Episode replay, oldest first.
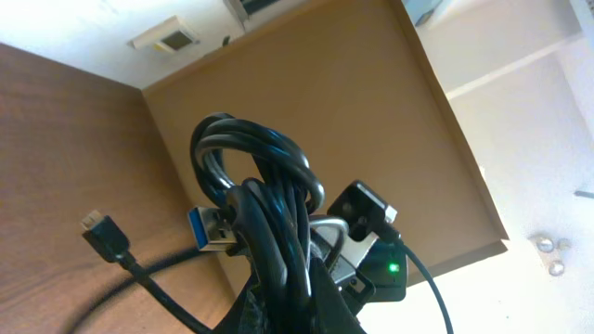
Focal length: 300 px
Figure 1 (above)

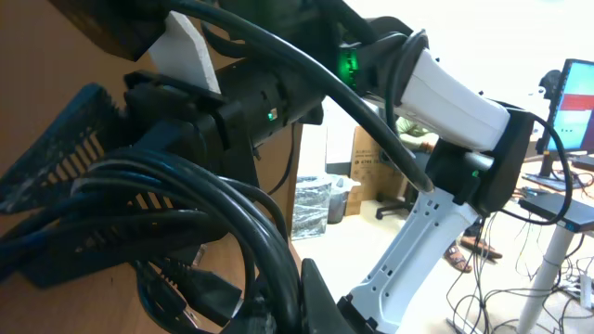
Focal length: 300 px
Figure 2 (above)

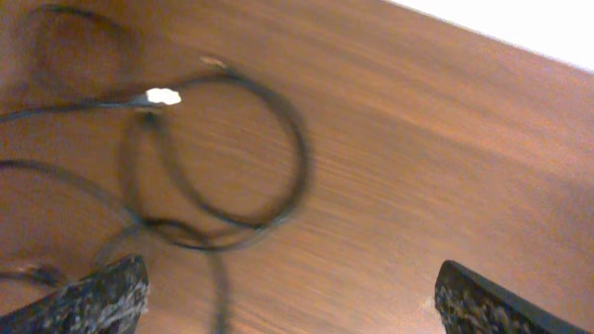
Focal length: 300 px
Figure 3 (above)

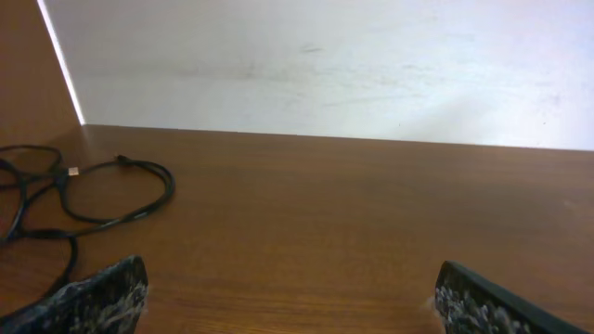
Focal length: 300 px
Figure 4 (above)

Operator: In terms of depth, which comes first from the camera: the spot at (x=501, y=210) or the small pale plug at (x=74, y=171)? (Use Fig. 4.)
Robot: The spot at (x=501, y=210) is in front.
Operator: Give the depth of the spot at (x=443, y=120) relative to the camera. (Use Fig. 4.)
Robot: 0.6 meters, roughly.
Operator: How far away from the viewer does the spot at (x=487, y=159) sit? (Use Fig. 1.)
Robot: It's about 2.2 meters away.
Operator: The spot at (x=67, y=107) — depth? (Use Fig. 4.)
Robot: 0.6 meters.
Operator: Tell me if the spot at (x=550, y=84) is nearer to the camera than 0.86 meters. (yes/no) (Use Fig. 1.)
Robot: no
